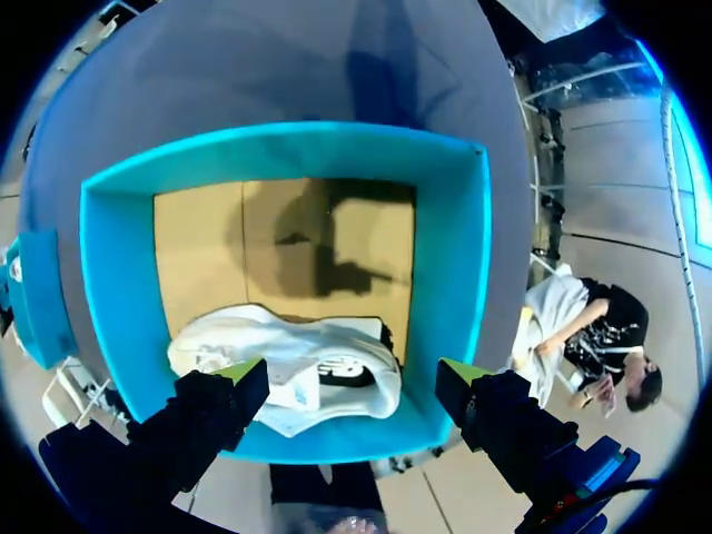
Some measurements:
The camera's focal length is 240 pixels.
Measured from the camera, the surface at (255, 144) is 5.4 inches away.
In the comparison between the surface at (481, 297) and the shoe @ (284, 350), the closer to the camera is the surface at (481, 297).
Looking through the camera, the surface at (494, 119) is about 10.8 inches away.
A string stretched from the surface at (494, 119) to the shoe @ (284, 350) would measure 17.6 inches.
